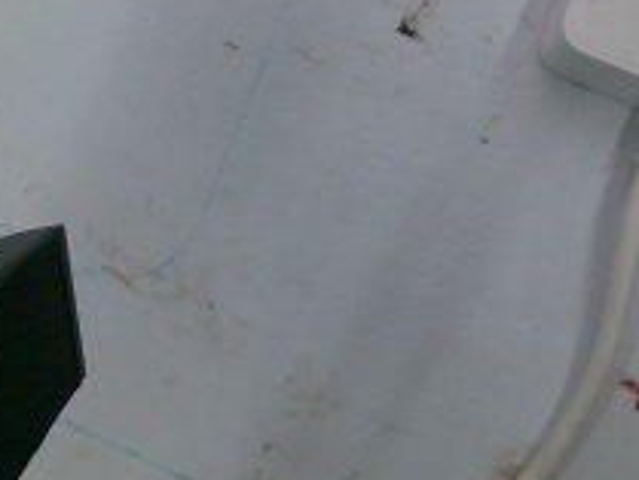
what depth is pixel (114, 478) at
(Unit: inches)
It's about 9.1 in away.
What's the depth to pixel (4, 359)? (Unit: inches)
Depth: 3.2 in.
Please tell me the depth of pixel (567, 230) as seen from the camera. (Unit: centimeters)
Roughly 20.8 cm from the viewpoint.
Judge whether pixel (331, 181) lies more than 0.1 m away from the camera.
yes
